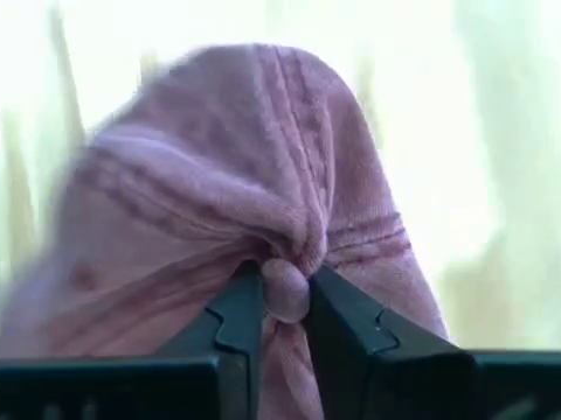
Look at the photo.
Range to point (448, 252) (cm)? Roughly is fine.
Its depth is about 22 centimeters.
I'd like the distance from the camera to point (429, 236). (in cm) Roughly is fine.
22 centimeters.
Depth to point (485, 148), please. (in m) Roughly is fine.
0.22 meters from the camera.
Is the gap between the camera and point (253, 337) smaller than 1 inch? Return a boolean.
false
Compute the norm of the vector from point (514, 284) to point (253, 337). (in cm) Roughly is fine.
About 20 centimeters, straight-line.
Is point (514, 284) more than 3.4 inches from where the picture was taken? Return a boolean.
true
